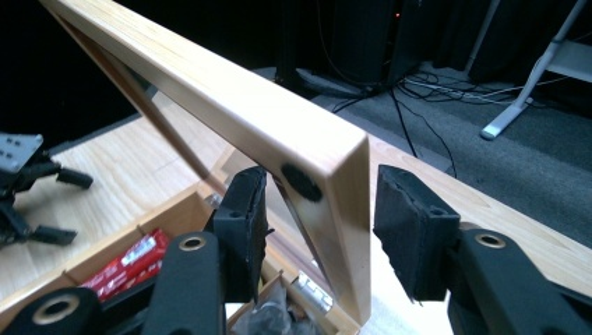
The camera sees point column 381, row 83 at a depth of 1.7 m.
The z-distance from the camera to point column 137, row 272 is 0.3 m.
When point column 460, row 98 and point column 30, row 249 are compared by camera distance, the farther is point column 460, row 98.
A straight line from point column 30, row 249 to point column 462, row 117 would be 1.8 m long.
